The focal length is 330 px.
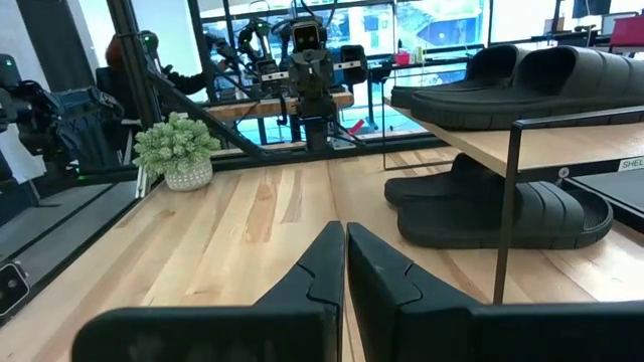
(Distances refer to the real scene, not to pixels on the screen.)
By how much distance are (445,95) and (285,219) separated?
286mm

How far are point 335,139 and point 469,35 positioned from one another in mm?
4070

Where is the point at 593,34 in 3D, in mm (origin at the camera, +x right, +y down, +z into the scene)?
(2599, -1381, 3095)

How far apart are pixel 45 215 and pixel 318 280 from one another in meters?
3.378

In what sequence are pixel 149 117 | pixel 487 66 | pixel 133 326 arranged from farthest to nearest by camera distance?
pixel 149 117 > pixel 487 66 > pixel 133 326

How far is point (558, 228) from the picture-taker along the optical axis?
36.7 cm

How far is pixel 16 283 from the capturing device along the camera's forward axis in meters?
0.364

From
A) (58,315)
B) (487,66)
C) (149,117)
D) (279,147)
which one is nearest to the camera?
(58,315)

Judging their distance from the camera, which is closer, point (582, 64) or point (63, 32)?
point (582, 64)

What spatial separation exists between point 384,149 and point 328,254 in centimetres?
70.7

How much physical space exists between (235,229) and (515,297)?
36.6cm

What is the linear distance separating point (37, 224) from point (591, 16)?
16.884 feet

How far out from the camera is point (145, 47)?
0.671 metres

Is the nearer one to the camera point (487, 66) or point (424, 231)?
point (424, 231)

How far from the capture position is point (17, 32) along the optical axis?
2.667 metres

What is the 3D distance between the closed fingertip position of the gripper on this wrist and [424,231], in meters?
0.310

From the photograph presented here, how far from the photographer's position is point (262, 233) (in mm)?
474

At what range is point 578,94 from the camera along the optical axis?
31.3 centimetres

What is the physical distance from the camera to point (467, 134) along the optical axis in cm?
32.8

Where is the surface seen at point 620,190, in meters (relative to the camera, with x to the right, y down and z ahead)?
(0.424, 0.015, 0.459)

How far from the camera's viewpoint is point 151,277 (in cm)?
40.3

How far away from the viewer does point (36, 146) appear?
726 mm

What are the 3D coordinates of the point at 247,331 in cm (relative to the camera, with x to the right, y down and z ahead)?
(-0.8, 1.6, 3.5)

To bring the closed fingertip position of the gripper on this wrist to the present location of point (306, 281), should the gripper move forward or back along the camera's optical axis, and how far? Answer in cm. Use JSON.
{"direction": "back", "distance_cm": 4.2}

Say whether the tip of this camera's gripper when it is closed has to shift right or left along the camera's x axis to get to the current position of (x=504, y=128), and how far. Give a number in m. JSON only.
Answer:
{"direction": "right", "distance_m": 0.173}

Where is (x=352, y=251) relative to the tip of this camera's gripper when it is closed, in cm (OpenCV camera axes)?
(-0.2, 0.1, -1.9)

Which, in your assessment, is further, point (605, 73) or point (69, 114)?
point (69, 114)
